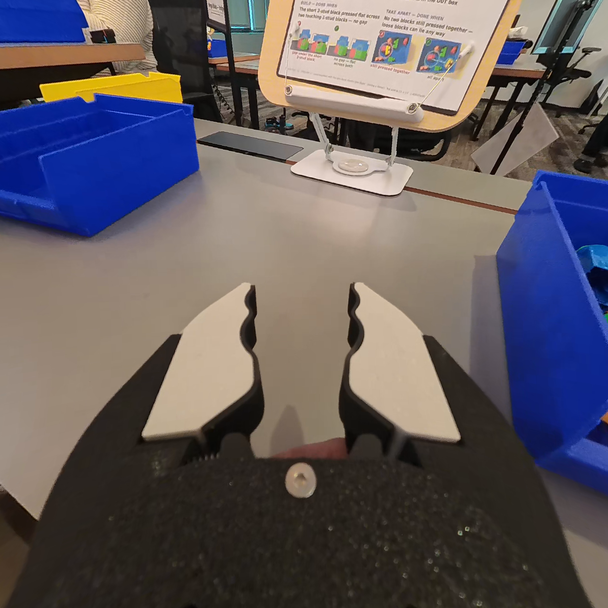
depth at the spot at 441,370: 7.8 cm
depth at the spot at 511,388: 21.1 cm
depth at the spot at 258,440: 18.4 cm
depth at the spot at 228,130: 70.2 cm
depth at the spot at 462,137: 330.1 cm
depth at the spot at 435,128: 35.7 cm
